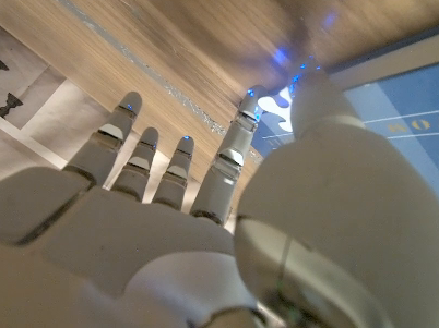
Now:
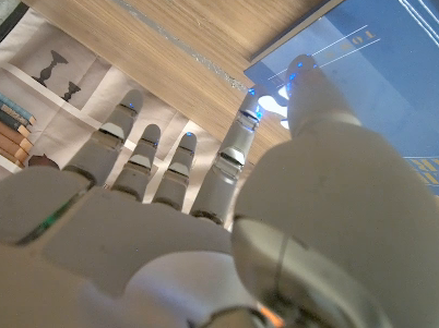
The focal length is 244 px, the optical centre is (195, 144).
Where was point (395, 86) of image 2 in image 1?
out of view
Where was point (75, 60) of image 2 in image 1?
[19, 67]
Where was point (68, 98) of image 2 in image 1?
[4, 114]
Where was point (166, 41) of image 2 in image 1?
[132, 65]
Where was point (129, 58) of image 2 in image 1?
[86, 75]
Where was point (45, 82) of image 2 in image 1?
out of view
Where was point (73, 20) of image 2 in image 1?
[15, 19]
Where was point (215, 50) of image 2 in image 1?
[194, 87]
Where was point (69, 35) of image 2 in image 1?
[13, 36]
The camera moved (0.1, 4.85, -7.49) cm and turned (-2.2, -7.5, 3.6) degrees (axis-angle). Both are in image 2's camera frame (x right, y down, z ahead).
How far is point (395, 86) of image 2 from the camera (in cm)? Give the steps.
In image 1: out of view, so can't triangulate
Depth ~ 18.5 cm
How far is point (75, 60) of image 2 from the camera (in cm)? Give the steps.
In image 1: (19, 67)
Lens distortion: small, but non-square pixels can throw off triangulation
Depth ~ 57.7 cm
